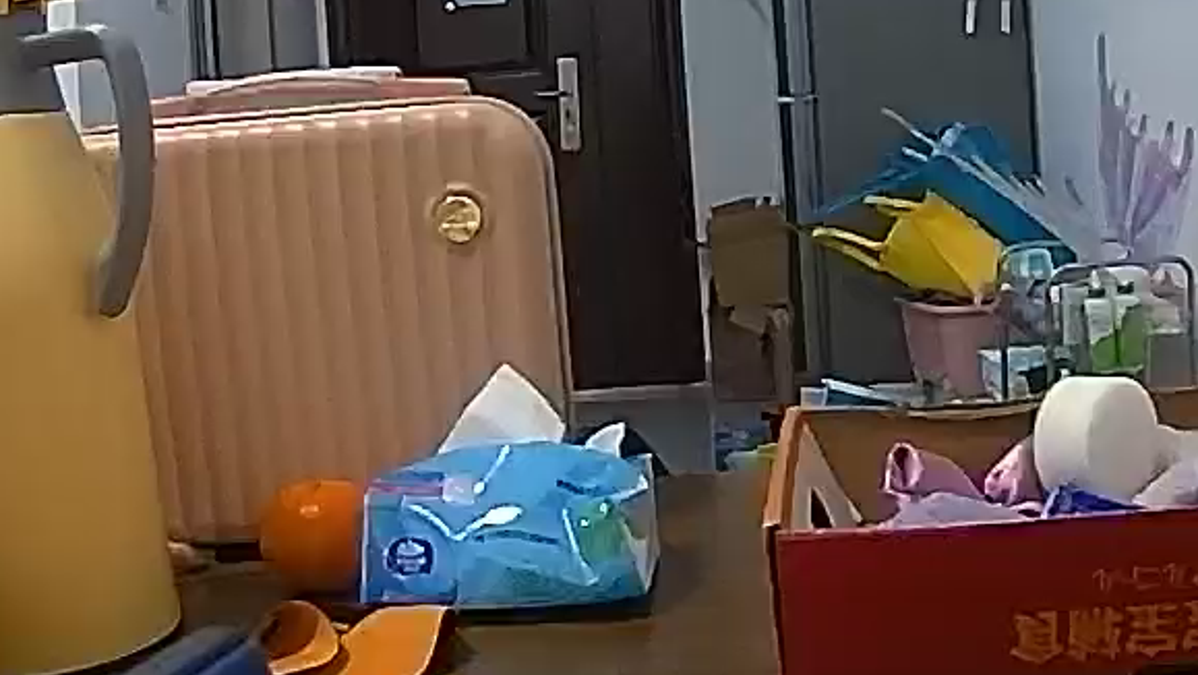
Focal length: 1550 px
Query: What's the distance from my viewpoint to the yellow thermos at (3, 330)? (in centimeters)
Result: 60.6 centimeters
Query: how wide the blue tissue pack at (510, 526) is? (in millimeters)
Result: 79 millimeters
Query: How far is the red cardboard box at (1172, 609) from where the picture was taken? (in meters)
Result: 0.560 meters
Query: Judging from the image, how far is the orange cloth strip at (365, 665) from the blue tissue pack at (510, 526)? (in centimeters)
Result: 9.8 centimeters
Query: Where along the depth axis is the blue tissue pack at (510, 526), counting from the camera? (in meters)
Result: 0.691 meters
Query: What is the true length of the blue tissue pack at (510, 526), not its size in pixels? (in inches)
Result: 5.3 inches
